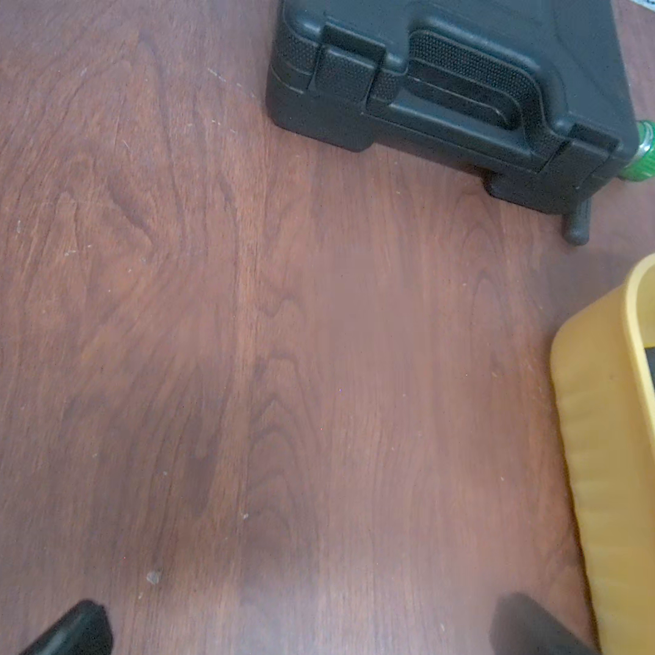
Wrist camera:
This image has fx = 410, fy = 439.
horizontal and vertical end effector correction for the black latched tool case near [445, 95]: right 3.4 inches / up 4.7 inches
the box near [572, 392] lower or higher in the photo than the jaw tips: higher
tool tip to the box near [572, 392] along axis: 5.8 inches
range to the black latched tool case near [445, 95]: 10.0 inches
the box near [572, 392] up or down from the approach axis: down
